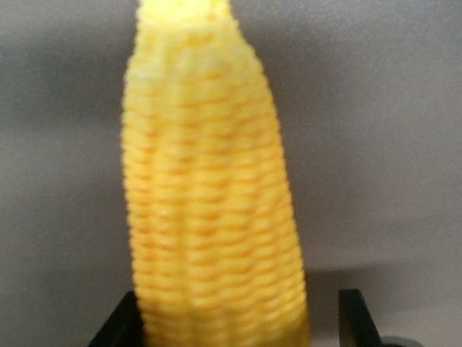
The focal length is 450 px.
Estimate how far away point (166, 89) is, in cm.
11.3
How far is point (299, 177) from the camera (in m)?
0.145
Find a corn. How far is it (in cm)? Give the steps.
Pixel: (214, 238)
Edges: (125, 185), (284, 170)
Apparent size = √((284 − 125)² + (185 − 170)²) = 160 px
Actual size ≈ 4.4 cm
Depth = focal length × actual size ÷ apparent size = 450 × 4.4 ÷ 160 = 12.4 cm
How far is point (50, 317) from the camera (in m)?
0.155
